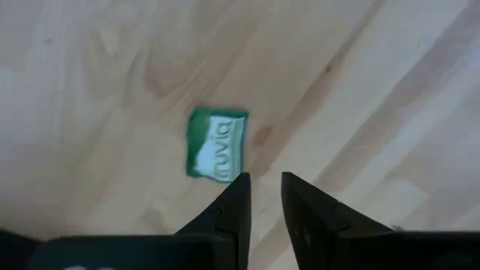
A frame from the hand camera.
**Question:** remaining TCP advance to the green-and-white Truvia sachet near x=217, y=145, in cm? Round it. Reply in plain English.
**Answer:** Moving straight along its axis, the tool tip reaches the level of the green-and-white Truvia sachet near x=217, y=145 after 5 cm.

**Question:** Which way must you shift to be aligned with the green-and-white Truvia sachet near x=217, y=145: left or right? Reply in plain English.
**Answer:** With respect to the fingers, the green-and-white Truvia sachet near x=217, y=145 is located on the left.

